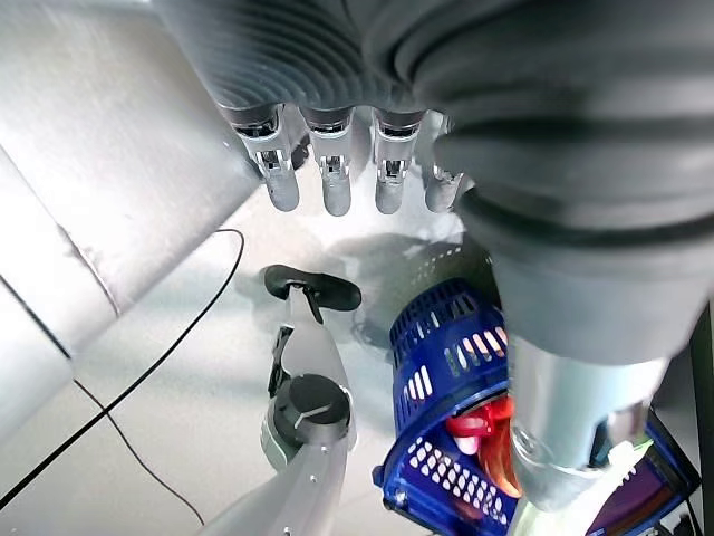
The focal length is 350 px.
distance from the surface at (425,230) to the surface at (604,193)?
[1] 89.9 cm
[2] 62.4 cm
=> 2
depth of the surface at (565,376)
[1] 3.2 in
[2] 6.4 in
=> 1
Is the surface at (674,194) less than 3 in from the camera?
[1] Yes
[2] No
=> 1
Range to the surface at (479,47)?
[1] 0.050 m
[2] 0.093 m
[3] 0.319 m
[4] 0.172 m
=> 1
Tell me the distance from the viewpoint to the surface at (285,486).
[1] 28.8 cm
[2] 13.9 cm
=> 1
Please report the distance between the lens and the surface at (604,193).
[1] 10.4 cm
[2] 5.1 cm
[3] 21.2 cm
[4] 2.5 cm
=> 2
